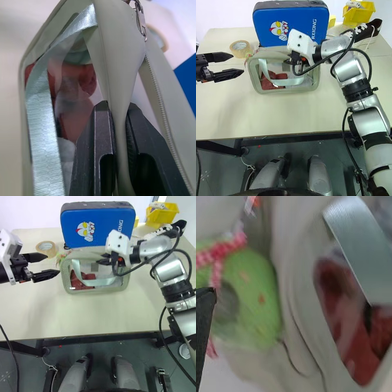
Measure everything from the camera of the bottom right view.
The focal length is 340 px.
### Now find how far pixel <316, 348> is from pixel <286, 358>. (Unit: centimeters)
1.7 cm

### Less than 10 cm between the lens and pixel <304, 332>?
Nope

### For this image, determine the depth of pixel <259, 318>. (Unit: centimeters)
15.2 cm

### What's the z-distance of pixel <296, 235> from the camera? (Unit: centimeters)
14.6 cm

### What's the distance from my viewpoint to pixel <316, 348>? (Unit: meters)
0.174 m

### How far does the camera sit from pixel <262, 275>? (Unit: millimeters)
153 mm

